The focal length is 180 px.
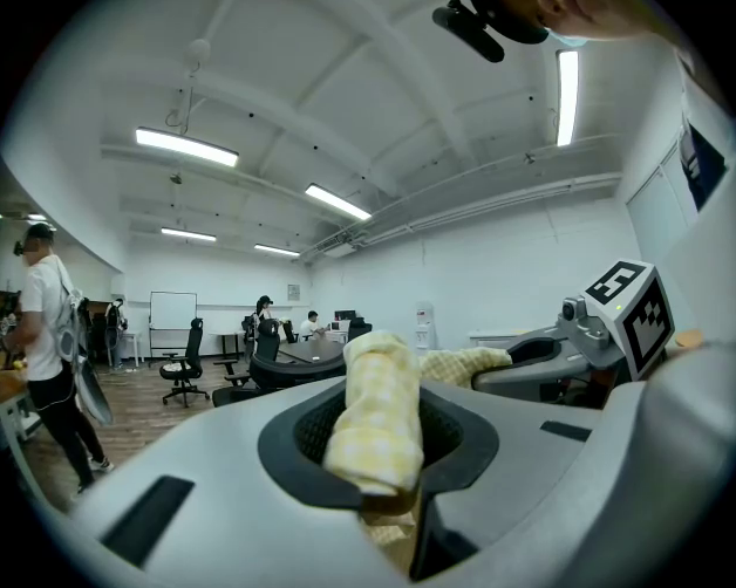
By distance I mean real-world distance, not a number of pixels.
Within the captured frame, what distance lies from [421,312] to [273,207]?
426.7 cm

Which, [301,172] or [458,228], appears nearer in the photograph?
[301,172]

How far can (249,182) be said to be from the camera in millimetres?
2703

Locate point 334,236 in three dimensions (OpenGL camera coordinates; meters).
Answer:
(-0.913, 1.579, -4.645)

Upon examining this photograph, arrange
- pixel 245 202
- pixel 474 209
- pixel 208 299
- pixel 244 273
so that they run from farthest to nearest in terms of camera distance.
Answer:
pixel 244 273 > pixel 208 299 > pixel 245 202 > pixel 474 209

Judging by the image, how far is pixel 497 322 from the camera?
2885 millimetres

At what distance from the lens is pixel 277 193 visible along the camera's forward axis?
10.336ft

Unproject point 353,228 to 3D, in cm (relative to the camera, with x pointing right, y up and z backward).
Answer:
(-39.7, 174.5, -456.9)

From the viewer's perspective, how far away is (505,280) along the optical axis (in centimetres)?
282.3

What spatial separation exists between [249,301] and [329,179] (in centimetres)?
443.7

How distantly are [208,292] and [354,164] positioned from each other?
16.954 ft

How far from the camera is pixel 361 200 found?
4098 millimetres

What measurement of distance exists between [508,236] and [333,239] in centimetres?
432.5

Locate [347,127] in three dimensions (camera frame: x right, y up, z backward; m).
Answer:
(-0.347, 2.694, -2.207)

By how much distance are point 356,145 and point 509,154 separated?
10.067 feet

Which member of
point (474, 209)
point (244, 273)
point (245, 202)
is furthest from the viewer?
point (244, 273)

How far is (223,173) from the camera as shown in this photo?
231.9 cm

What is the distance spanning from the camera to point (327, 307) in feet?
19.96

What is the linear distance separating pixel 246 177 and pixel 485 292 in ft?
16.41

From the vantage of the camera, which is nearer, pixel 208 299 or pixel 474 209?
pixel 474 209

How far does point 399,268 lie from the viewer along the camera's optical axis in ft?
14.25

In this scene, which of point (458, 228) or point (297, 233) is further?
point (297, 233)

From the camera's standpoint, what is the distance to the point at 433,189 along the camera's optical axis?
3.64 metres
